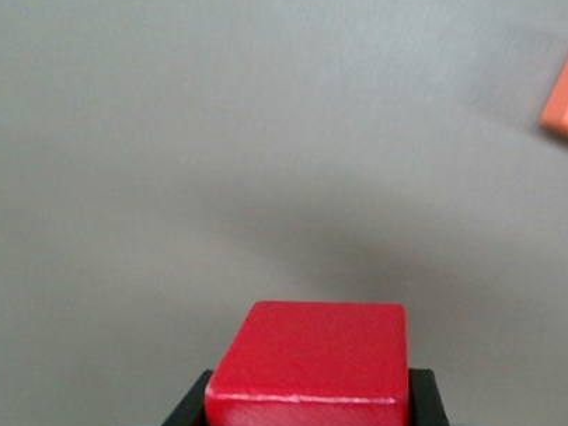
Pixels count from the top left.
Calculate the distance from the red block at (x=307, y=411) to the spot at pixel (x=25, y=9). About 302 millimeters.
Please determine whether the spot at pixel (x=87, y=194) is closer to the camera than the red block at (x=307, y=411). No
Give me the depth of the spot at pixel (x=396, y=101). Approximately 295 millimeters.
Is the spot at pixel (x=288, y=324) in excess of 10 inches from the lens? No
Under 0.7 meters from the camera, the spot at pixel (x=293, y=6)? Yes
